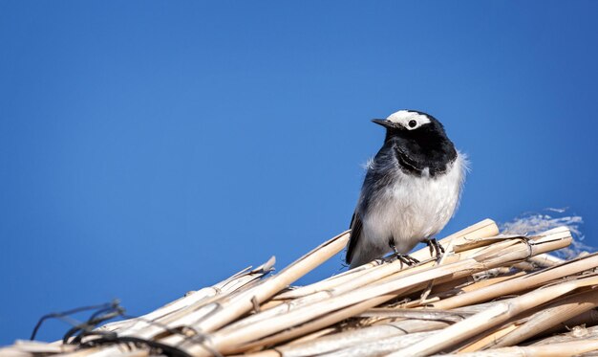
[request] need width of the bird
Use a full sentence.
[reply] The bird is roughly 59 mm across.
[request] Estimate the distance between the camera and the bird. Use a full sentence.
[reply] Along the camera's viewing axis, the bird is 636 mm out.
